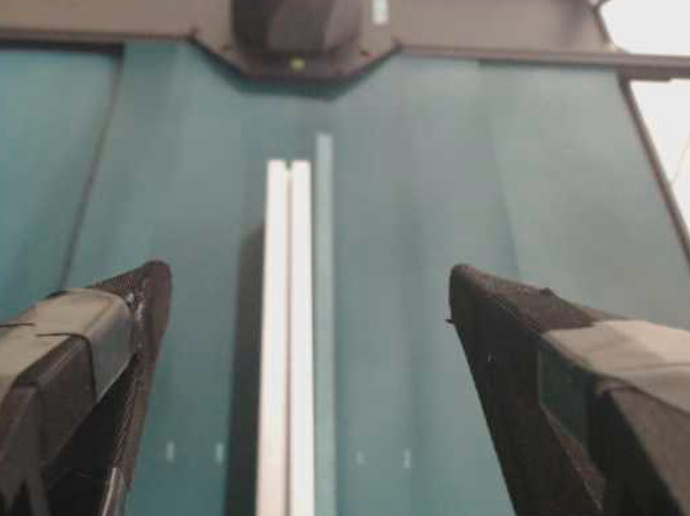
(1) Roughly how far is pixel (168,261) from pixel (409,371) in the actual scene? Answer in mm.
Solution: 198 mm
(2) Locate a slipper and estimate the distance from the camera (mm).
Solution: no slipper in view
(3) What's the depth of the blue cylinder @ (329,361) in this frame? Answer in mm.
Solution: blue cylinder not visible
